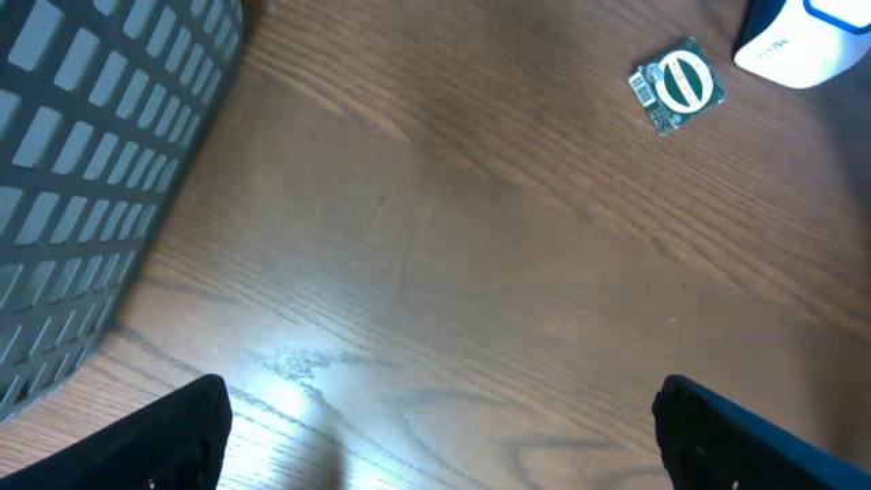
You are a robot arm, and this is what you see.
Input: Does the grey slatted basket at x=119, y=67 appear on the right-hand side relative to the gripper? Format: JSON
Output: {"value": false}
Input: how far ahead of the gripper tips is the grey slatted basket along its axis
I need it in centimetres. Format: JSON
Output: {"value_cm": 15.9}
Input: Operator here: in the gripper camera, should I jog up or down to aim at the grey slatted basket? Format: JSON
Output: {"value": "up"}
